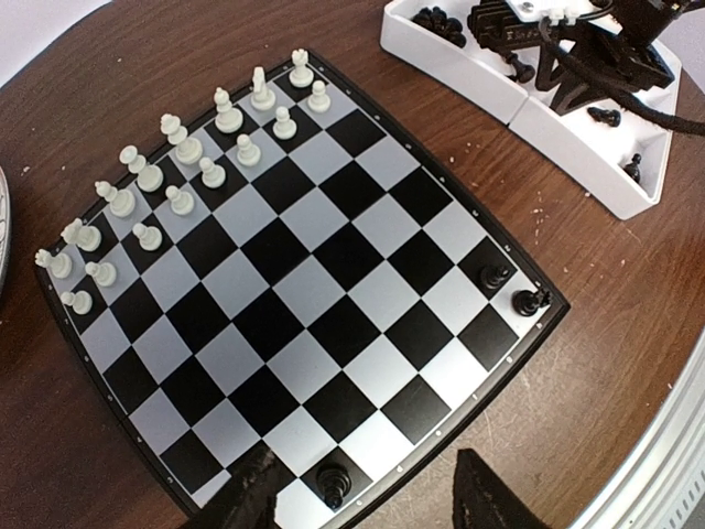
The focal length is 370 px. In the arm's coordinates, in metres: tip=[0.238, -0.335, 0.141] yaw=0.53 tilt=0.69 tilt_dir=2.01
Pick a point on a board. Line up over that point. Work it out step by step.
Board: pixel (312, 316)
Going straight down, the gripper lands at: (350, 420)
Error right in the image ≈ -0.023 m
Error up in the image ≈ 0.060 m
Image right, in the arm's axes = (cos(yaw), sin(yaw)) = (cos(0.53), sin(0.53)) = (0.863, 0.506)
Image up, in the arm's axes = (-sin(yaw), cos(yaw)) = (-0.506, 0.863)
Move = error right × image right + error up × image up = -0.023 × (0.863, 0.506) + 0.060 × (-0.506, 0.863) = (-0.050, 0.040) m
Goal = tip + move = (0.238, -0.335) + (-0.050, 0.040) = (0.188, -0.295) m
Distance to move = √((-0.050)² + 0.040²) = 0.064 m
Lined up already (within 0.02 m)? 0.064 ≥ 0.02, so no
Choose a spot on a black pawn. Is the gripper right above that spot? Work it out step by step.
Black pawn: pixel (334, 482)
Going straight down, the gripper lands at: (350, 420)
Error right in the image ≈ -0.009 m
Error up in the image ≈ -0.037 m
Image right, in the arm's axes = (cos(yaw), sin(yaw)) = (cos(0.53), sin(0.53)) = (0.863, 0.506)
Image up, in the arm's axes = (-sin(yaw), cos(yaw)) = (-0.506, 0.863)
Move = error right × image right + error up × image up = -0.009 × (0.863, 0.506) + (-0.037) × (-0.506, 0.863) = (0.011, -0.036) m
Goal = tip + move = (0.238, -0.335) + (0.011, -0.036) = (0.249, -0.371) m
Distance to move = √(0.011² + (-0.036)²) = 0.038 m
Lined up (within 0.02 m)? 0.038 ≥ 0.02, so no
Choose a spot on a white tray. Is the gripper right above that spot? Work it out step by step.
White tray: pixel (588, 149)
Going straight down, the gripper lands at: (350, 420)
Error right in the image ≈ 0.174 m
Error up in the image ≈ 0.181 m
Image right, in the arm's axes = (cos(yaw), sin(yaw)) = (cos(0.53), sin(0.53)) = (0.863, 0.506)
Image up, in the arm's axes = (-sin(yaw), cos(yaw)) = (-0.506, 0.863)
Move = error right × image right + error up × image up = 0.174 × (0.863, 0.506) + 0.181 × (-0.506, 0.863) = (0.059, 0.244) m
Goal = tip + move = (0.238, -0.335) + (0.059, 0.244) = (0.297, -0.091) m
Distance to move = √(0.059² + 0.244²) = 0.251 m
Lined up (within 0.02 m)? 0.251 ≥ 0.02, so no
